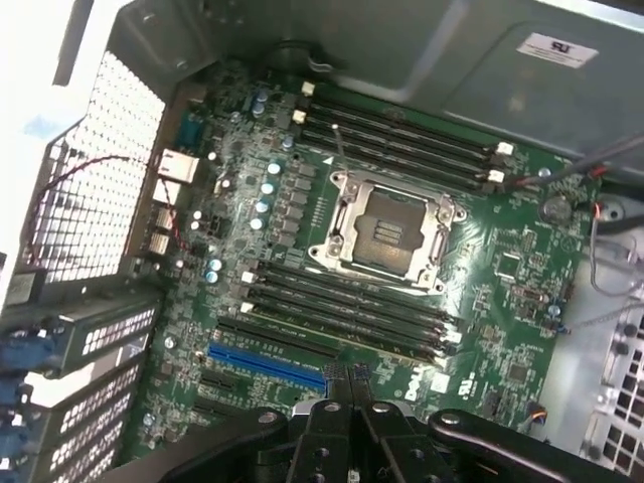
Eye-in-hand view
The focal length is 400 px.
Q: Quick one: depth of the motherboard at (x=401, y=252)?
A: Relative to the camera, the motherboard at (x=401, y=252) sits at a depth of 29cm.
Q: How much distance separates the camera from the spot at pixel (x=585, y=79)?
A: In camera coordinates, the spot at pixel (x=585, y=79) has a depth of 20cm.
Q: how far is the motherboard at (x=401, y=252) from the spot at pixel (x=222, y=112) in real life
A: In the real scene, the spot at pixel (x=222, y=112) and the motherboard at (x=401, y=252) are separated by 17cm, point to point.
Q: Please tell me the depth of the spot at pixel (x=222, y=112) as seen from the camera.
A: The depth of the spot at pixel (x=222, y=112) is 29cm.
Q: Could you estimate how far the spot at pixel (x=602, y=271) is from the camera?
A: The camera is separated from the spot at pixel (x=602, y=271) by 31cm.
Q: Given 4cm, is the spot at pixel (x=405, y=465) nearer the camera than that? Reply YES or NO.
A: NO.
